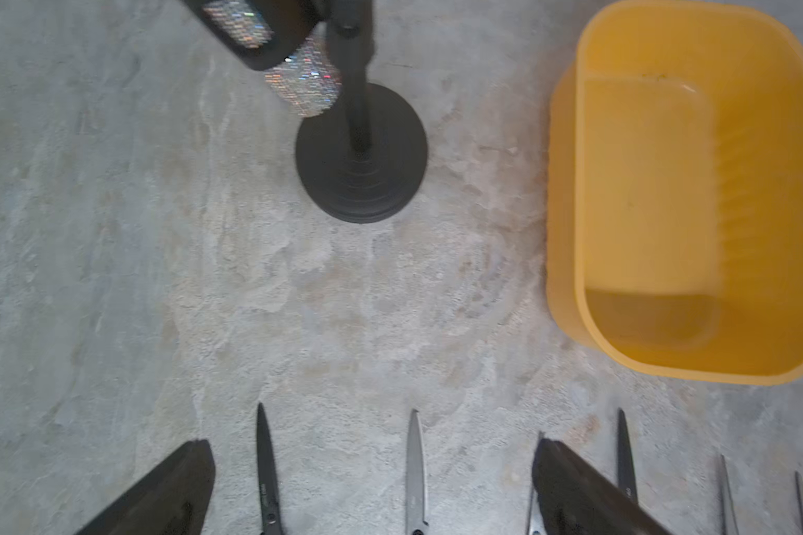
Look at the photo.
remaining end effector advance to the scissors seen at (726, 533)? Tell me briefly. Estimated 7.7 cm.
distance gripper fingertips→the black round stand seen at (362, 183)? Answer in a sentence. It measures 20.3 cm.
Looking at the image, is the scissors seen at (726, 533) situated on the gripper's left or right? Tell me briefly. Right, judging by the image.
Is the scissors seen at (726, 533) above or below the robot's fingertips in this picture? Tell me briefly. In the picture, the scissors seen at (726, 533) is below the robot's fingertips.
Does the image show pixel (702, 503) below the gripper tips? Yes.
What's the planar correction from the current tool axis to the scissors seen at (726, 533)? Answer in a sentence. The gripper should go 25.5 cm to the right and 20.2 cm down.
